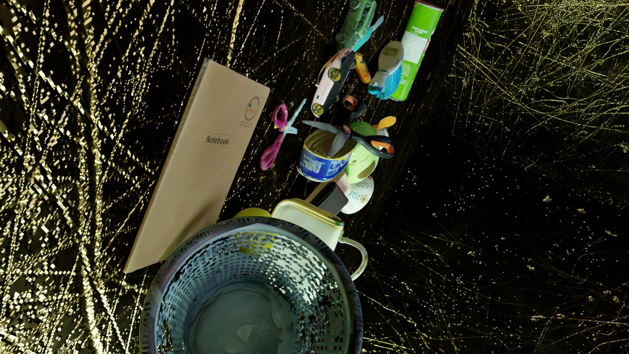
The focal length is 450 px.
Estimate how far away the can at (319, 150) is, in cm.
77.6
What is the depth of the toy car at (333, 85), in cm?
68.5
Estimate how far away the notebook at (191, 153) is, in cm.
46.6
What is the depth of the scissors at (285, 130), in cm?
62.5
